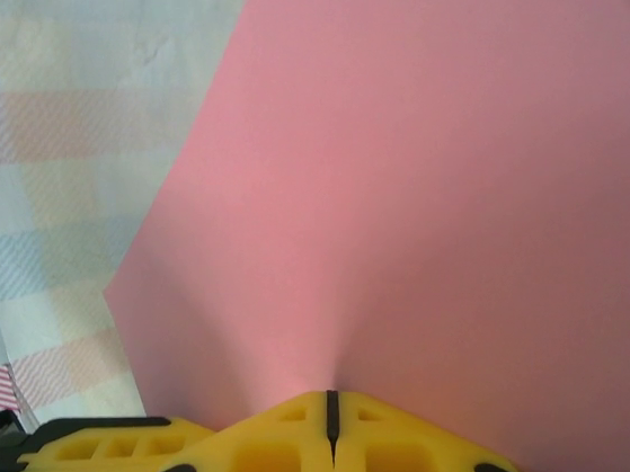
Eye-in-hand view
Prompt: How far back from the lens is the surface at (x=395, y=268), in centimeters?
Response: 7.4 cm, roughly.

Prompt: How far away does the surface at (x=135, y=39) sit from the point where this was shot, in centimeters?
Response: Close to 12.3 cm.

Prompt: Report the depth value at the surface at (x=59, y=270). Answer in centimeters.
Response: I'd say 25.1 cm.

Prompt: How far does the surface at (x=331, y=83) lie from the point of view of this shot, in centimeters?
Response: It's about 7.6 cm away.

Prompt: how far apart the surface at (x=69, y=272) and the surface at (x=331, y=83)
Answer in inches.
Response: I'd say 8.4 in.

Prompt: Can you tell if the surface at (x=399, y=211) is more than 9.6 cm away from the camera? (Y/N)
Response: N

